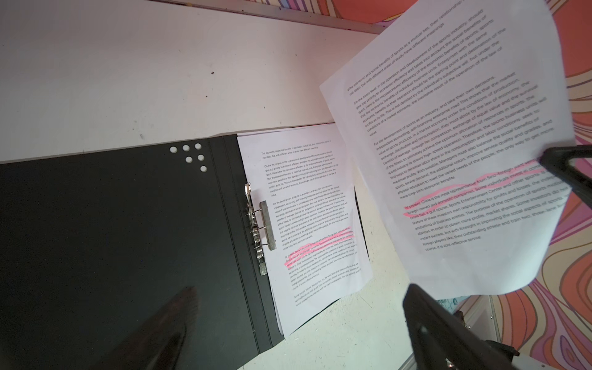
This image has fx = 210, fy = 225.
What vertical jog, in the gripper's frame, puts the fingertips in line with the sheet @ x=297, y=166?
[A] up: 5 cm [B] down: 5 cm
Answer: B
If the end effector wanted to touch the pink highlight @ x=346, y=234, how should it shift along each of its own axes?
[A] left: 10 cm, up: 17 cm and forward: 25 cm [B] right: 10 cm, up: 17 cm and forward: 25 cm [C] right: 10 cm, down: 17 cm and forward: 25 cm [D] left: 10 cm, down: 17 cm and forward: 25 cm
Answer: C
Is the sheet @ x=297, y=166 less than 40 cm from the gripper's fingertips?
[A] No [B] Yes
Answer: B
